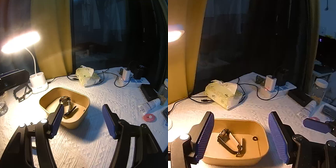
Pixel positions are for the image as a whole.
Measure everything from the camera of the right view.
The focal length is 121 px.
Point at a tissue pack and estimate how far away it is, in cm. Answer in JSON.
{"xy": [223, 94], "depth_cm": 40.6}
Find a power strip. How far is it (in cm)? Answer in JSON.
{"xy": [273, 93], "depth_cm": 50.6}
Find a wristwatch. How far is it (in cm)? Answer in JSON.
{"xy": [232, 142], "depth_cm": 28.6}
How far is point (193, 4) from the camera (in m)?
0.279
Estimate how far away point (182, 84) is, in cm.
40.3
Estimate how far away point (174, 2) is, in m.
0.235
